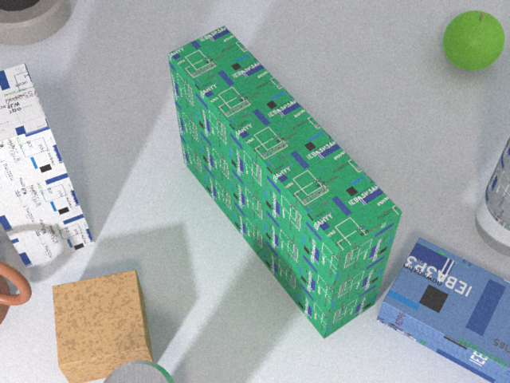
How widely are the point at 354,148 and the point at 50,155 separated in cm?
32.6

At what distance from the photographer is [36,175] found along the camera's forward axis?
1.955 ft

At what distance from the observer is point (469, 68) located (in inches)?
31.67

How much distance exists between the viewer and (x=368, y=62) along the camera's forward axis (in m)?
0.84

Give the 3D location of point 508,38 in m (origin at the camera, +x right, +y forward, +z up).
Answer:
(0.295, 0.856, 0.178)

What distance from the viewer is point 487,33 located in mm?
780

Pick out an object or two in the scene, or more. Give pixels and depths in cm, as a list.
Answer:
- box (34, 178): 59.7 cm

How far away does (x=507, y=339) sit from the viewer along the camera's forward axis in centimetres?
61.0

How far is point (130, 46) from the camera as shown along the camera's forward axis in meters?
0.85

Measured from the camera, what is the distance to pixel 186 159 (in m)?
0.75

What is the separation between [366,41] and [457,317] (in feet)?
1.21

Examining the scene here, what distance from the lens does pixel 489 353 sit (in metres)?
0.60

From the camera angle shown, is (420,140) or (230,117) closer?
(230,117)

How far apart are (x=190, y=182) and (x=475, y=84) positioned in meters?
0.34

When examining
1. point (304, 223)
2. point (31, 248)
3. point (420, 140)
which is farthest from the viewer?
point (420, 140)

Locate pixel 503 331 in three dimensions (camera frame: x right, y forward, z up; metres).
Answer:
(0.208, 0.614, -0.117)

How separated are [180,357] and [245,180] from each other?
0.549ft
